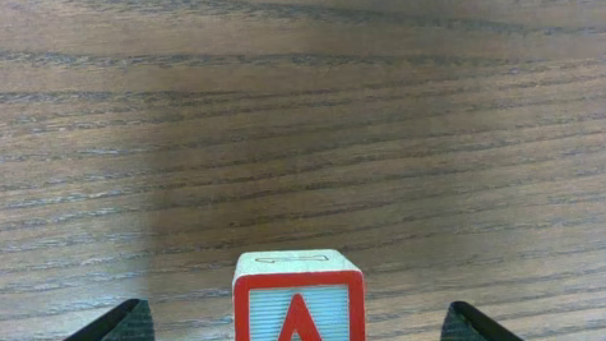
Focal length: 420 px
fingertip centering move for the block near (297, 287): right 2 mm, then up 10 mm
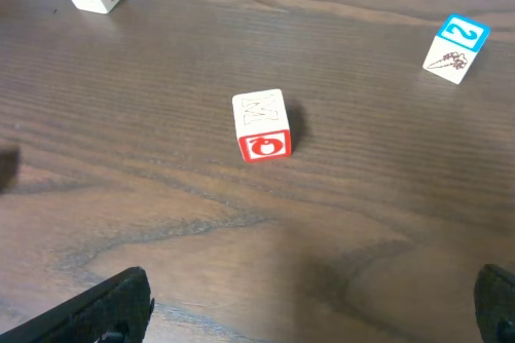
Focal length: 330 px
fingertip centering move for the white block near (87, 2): left 182 mm, then up 84 mm
